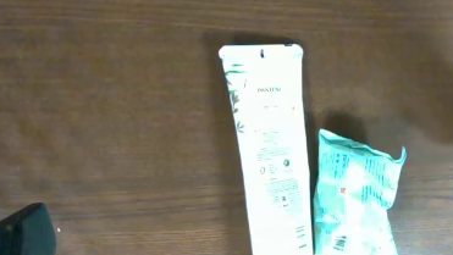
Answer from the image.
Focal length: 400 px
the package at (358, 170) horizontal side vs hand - Right.
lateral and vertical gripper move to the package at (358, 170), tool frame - 0.09 m right; 0.14 m down.
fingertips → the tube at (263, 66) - 0.25 m.
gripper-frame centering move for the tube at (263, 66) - 0.01 m right; 0.06 m down.
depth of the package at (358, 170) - 0.33 m.
